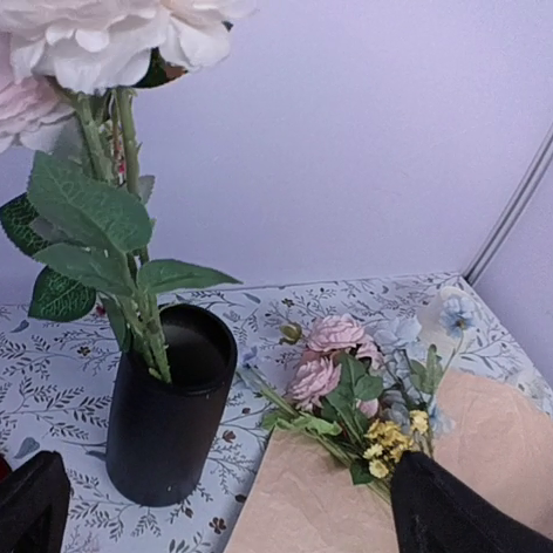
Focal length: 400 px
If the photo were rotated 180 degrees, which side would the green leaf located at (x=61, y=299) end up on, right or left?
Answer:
right
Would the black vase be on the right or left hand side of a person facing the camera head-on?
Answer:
right
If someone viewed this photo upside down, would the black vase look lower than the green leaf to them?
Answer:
no
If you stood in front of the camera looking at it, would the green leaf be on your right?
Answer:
yes
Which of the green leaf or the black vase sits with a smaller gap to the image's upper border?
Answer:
the green leaf
